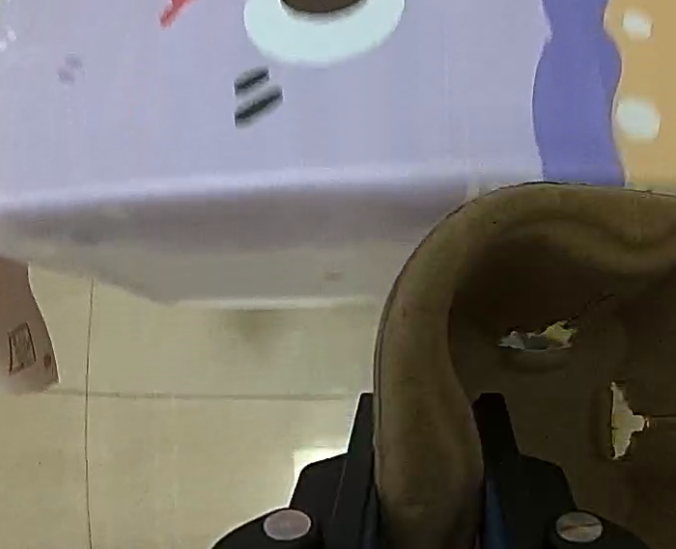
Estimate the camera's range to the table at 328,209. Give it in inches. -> 8.8
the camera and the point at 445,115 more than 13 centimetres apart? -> yes
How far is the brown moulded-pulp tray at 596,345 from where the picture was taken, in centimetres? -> 13.8
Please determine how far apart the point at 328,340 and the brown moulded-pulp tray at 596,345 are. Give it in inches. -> 29.0
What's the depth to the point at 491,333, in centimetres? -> 12.8
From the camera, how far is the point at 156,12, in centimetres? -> 24.5
